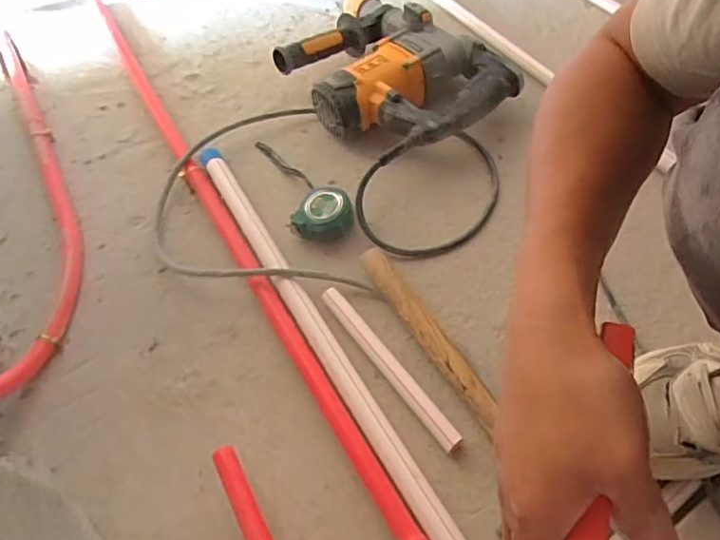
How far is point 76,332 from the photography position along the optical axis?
657mm

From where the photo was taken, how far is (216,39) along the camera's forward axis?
96.6 centimetres

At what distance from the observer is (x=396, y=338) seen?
605 mm

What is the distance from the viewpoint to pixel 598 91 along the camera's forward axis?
0.33 m

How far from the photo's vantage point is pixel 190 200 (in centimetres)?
75.2

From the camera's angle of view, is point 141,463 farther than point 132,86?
No

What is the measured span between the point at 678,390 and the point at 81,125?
0.89 meters

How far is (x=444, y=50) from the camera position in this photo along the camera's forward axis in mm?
758

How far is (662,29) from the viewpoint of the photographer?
1.012ft

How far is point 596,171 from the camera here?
12.84 inches

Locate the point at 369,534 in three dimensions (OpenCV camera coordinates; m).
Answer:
(0.010, 0.230, 0.514)

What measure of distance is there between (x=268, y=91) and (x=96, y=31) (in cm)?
39.0

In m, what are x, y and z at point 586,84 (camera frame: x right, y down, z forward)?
(0.143, -0.117, 0.337)

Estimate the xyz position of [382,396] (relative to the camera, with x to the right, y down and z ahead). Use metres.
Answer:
(0.024, 0.125, 0.572)

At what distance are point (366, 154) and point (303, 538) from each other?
0.46 meters

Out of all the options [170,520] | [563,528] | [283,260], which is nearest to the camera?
[563,528]

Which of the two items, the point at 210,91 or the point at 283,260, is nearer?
the point at 283,260

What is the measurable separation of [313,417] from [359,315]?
0.375ft

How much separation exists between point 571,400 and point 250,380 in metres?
0.40

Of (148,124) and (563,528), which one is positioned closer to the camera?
(563,528)

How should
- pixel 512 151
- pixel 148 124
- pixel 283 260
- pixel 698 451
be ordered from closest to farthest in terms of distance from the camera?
1. pixel 698 451
2. pixel 283 260
3. pixel 512 151
4. pixel 148 124

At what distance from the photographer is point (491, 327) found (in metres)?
0.60

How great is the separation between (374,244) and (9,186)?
1.710 feet
